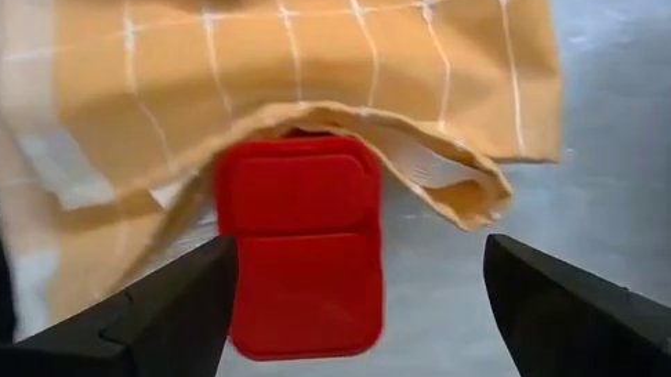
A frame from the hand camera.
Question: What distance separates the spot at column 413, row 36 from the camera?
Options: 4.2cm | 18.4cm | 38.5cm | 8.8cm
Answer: 18.4cm

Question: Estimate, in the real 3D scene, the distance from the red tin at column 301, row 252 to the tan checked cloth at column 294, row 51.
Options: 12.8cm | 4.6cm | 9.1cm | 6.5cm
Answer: 9.1cm

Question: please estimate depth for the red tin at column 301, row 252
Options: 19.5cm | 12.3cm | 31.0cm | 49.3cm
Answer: 12.3cm

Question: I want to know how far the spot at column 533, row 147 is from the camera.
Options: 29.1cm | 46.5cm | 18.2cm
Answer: 18.2cm

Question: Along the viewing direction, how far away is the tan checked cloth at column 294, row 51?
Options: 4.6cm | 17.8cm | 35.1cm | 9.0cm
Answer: 17.8cm

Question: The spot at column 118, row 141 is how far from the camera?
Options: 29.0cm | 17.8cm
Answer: 17.8cm

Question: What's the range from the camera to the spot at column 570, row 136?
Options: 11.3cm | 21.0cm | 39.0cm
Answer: 21.0cm

